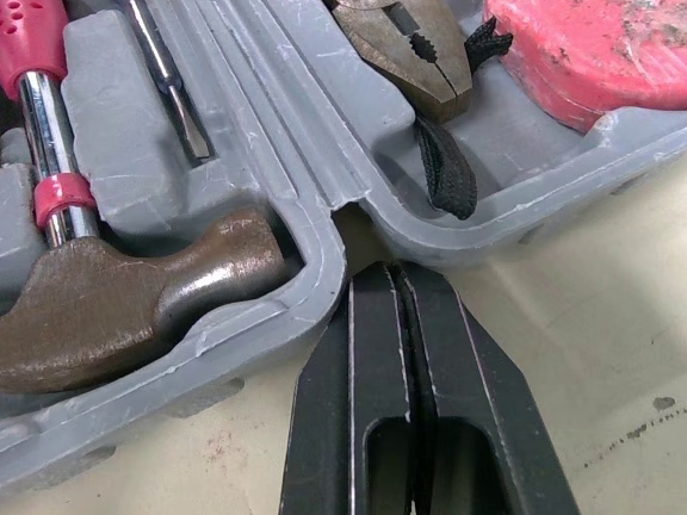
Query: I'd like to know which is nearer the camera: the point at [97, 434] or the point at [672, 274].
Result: point at [97, 434]
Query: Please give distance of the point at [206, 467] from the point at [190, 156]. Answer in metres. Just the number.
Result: 0.069
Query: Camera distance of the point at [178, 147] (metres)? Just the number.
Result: 0.105
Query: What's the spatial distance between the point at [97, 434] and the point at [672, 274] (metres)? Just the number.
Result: 0.115
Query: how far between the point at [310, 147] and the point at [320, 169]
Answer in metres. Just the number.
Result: 0.006
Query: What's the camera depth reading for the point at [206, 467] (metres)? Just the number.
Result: 0.098
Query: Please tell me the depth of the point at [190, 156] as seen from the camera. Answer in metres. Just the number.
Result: 0.109
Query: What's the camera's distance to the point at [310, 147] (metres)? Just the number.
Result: 0.093
